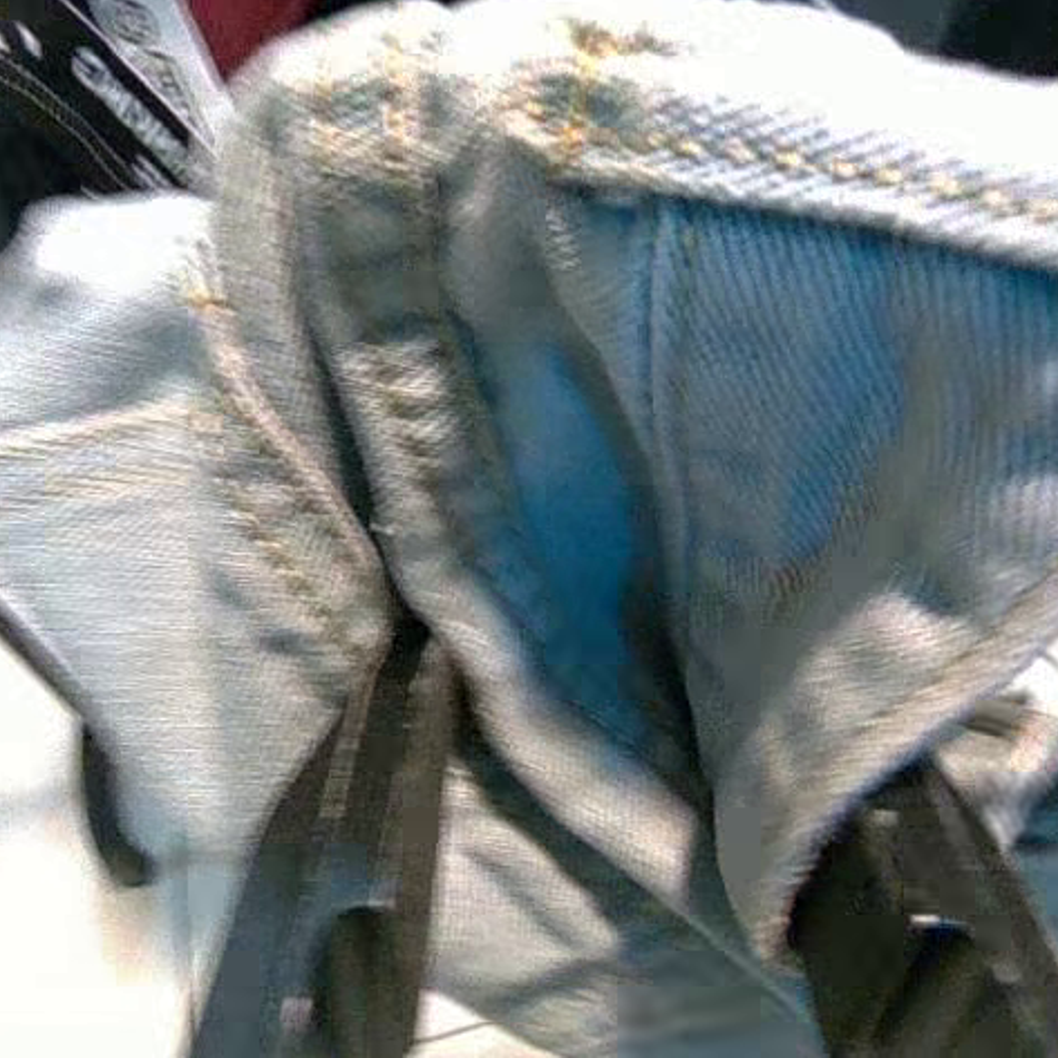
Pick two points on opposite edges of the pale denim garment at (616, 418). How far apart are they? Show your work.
Actual size: about 7.6 cm
Opposite edges: (223, 149), (1004, 683)
Apparent size = sqrt((1004 - 223)^2 + (683 - 149)^2) = 946 px
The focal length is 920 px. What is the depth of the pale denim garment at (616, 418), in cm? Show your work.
Depth = focal length * actual size / apparent size = 920 * 7.6 / 946 = 7.4 cm
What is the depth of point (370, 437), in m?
0.086
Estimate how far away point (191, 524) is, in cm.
11.1
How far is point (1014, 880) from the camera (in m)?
0.073
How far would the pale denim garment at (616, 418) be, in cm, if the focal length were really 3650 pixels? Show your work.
Depth = focal length * actual size / apparent size = 3650 * 7.6 / 946 = 29.3 cm
